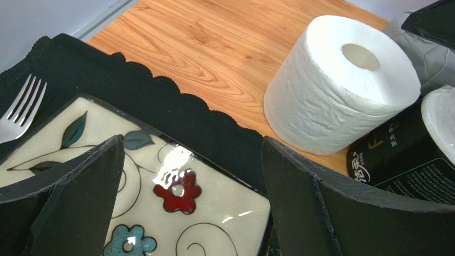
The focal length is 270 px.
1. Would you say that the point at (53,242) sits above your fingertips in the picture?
No.
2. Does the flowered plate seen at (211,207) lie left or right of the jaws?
Right.
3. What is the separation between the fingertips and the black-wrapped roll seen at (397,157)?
0.202 meters.
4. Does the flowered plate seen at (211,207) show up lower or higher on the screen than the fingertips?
Lower.
